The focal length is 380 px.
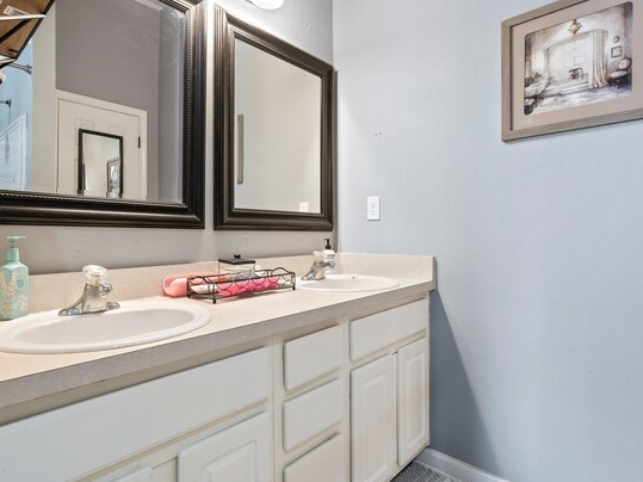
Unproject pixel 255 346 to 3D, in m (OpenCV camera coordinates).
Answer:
(-0.16, 0.26, 0.92)

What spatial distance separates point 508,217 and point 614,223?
306 millimetres

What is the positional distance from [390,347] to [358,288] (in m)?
0.31

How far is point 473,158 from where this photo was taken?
5.04ft

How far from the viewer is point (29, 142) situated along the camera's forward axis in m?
0.99

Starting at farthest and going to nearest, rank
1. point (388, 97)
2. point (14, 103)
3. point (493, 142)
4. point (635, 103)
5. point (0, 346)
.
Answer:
point (388, 97)
point (493, 142)
point (635, 103)
point (14, 103)
point (0, 346)

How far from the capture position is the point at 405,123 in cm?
171

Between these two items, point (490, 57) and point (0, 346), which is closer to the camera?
point (0, 346)

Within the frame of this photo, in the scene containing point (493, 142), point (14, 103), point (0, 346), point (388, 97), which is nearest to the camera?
point (0, 346)

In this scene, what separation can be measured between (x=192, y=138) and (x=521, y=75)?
1.21 metres

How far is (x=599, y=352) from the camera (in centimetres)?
129

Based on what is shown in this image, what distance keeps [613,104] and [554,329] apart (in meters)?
0.76

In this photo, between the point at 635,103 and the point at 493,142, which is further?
the point at 493,142

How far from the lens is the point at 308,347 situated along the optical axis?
1.04 m

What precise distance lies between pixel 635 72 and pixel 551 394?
1.07 meters

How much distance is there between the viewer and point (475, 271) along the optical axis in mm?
1537

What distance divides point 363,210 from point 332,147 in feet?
1.23

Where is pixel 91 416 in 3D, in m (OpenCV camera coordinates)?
(-0.38, 0.29, 0.62)

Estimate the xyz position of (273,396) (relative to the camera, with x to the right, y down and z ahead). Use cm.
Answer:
(-12, 39, 95)

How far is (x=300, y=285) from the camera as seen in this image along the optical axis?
58.7 inches

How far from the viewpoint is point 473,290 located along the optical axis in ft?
5.07

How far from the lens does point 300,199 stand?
181 centimetres

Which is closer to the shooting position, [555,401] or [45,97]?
[45,97]
